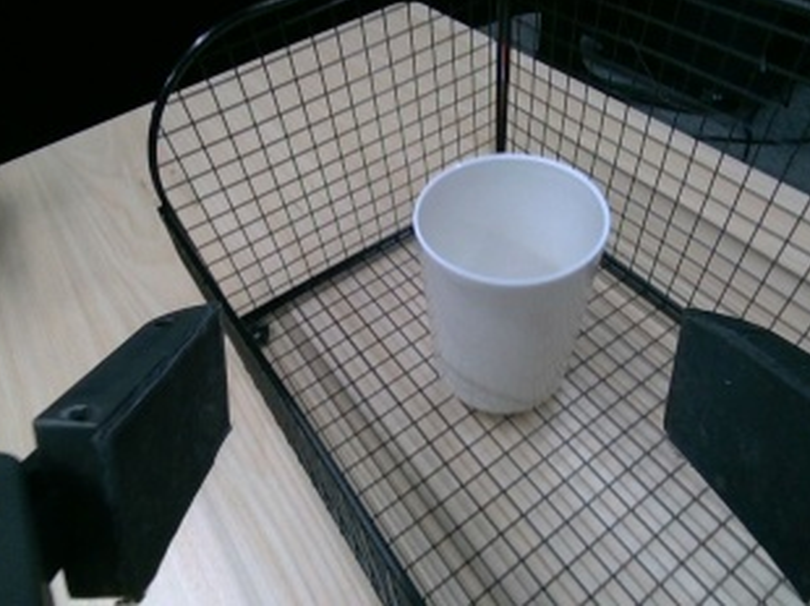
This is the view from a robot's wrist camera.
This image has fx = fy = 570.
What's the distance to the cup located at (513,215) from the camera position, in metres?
Approximately 0.263 metres
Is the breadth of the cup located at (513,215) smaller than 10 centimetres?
Yes
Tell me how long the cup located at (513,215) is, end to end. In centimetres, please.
Approximately 11.5 centimetres
